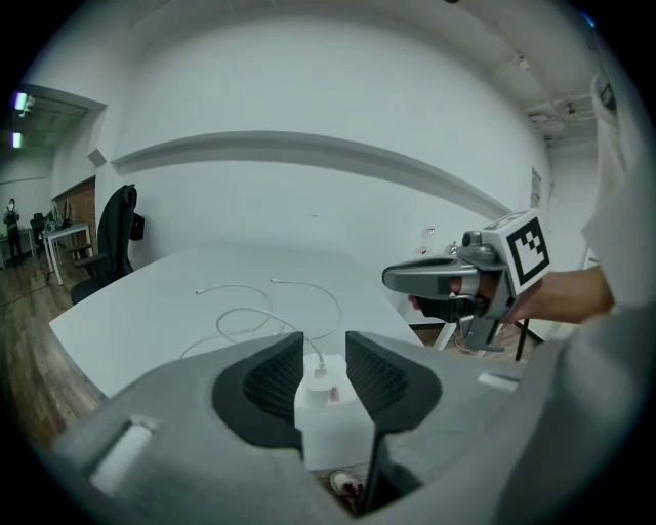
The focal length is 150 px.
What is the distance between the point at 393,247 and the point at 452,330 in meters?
0.698

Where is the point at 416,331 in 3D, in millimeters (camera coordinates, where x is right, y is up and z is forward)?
(927, -748, 1367)

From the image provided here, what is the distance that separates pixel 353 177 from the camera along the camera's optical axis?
98.6cm

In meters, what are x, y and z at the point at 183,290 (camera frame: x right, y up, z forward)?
(-0.452, -0.101, 0.382)

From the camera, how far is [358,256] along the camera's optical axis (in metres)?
1.143

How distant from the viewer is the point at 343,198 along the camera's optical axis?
102.6 cm

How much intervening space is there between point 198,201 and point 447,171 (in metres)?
1.870

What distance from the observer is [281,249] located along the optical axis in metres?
0.974

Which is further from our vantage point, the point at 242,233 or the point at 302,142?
the point at 242,233

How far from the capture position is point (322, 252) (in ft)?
3.449

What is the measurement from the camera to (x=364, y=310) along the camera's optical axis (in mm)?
463

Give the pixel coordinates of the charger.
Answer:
(326, 395)

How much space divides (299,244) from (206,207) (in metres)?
0.804

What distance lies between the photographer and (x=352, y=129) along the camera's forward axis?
2.477ft

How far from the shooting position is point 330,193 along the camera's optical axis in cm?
101.4

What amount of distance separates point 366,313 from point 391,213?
2.839 feet

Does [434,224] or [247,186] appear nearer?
[247,186]

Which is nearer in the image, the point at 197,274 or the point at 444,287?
the point at 444,287
